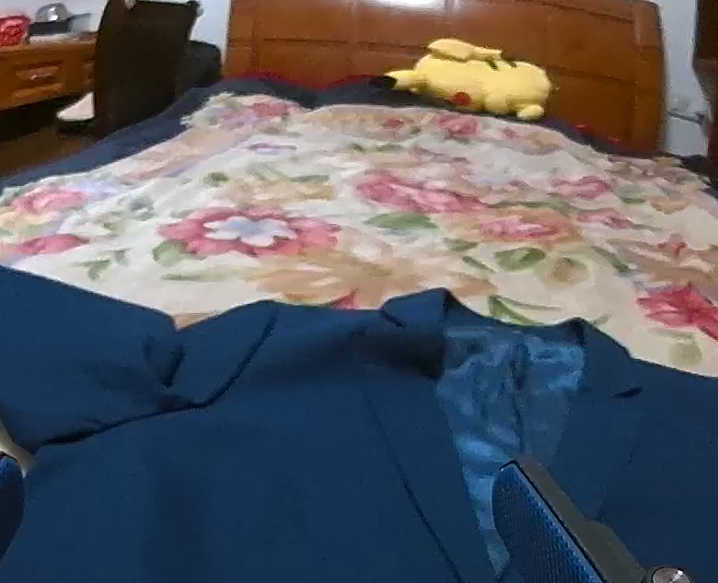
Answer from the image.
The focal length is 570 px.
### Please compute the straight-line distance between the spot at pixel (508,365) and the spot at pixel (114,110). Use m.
Approximately 1.153 metres

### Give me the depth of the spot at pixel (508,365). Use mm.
Approximately 427 millimetres

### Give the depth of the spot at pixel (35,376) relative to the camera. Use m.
Approximately 0.310 metres

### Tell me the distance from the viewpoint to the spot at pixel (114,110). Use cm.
Approximately 121.1 centimetres

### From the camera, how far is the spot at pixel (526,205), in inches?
Approximately 37.2 inches

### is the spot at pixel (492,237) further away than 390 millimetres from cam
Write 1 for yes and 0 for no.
1

